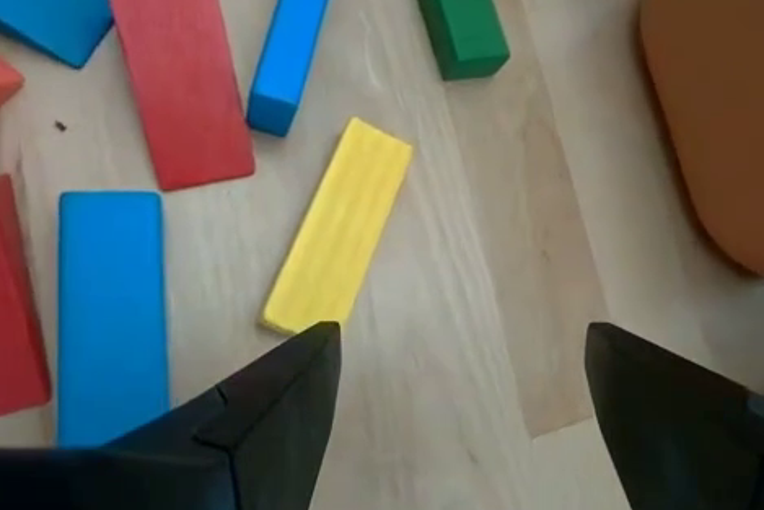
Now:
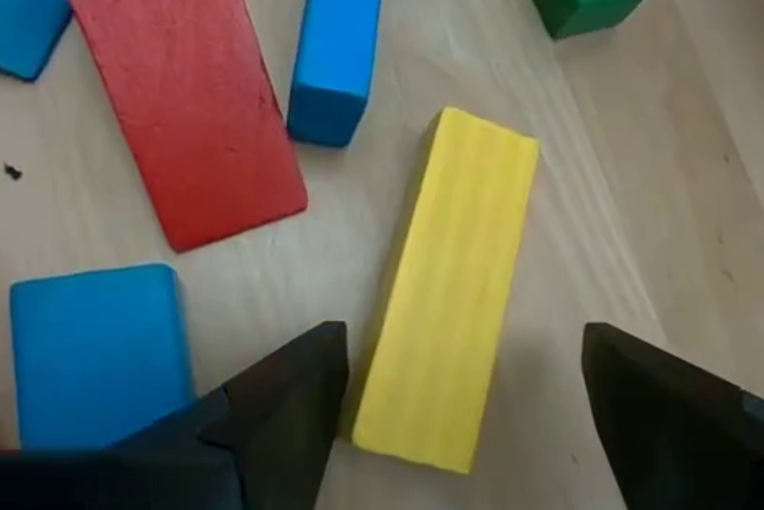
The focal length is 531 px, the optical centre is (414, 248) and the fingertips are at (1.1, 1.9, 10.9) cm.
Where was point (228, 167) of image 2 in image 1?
[203, 138]
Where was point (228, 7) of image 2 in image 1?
[215, 33]
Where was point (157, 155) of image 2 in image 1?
[157, 124]
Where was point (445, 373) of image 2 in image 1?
[325, 289]
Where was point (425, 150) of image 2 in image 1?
[336, 145]
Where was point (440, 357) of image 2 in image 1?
[325, 273]
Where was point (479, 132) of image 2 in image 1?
[373, 137]
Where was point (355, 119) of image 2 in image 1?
[290, 118]
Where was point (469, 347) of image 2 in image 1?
[345, 276]
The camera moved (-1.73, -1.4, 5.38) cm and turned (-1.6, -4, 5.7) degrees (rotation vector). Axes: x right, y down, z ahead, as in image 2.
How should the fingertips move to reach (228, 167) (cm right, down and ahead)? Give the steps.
Same point in image 1: (203, 138)
Lens distortion: small
Corrected for the turn = (203, 138) rotated by (1.6, 4, -5.7) degrees = (233, 145)
Disparity in y = 145 - 167 = -22 px
Pixels from centre = 145 - 248 = -103 px
Depth = (focal length × move down - pixels from centre × move ahead) / disparity = (531 × (-1.4) - (-103) × 5.38) / (-22) = (-743.4 - (-554.14)) / (-22) = -189.26 / (-22) = 8.6 cm
Right of the camera = (x - centre x) × depth / focal length = (228 - 414) × 8.6 / 531 = -3.0 cm
Down from the camera = (y - centre y) × depth / focal length = (167 - 248) × 8.6 / 531 = -1.3 cm
From the fingertips = (right, down, depth) - fingertips = (-3.0, -1.3, 8.6) - (1.1, 1.9, 10.9) = (-4.1, -3.2, -2.3) cm
If I closed now, would that point be between the fingertips? no
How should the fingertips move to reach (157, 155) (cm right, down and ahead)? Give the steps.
Same point in image 1: (157, 124)
Lens distortion: small
Corrected for the turn = (157, 124) rotated by (1.6, 4, -5.7) degrees = (189, 136)
Disparity in x = 189 - 157 = 32 px
Pixels from centre = 189 - 414 = -225 px
Depth = (focal length × move right - pixels from centre × move ahead) / disparity = (531 × (-1.73) - (-225) × 5.38) / 32 = (-918.63 - (-1210.5)) / 32 = 291.87 / 32 = 9.1 cm
Right of the camera = (x - centre x) × depth / focal length = (157 - 414) × 9.1 / 531 = -4.4 cm
Down from the camera = (y - centre y) × depth / focal length = (155 - 248) × 9.1 / 531 = -1.6 cm
From the fingertips = (right, down, depth) - fingertips = (-4.4, -1.6, 9.1) - (1.1, 1.9, 10.9) = (-5.5, -3.5, -1.8) cm
If I closed now, would that point be between the fingertips? no
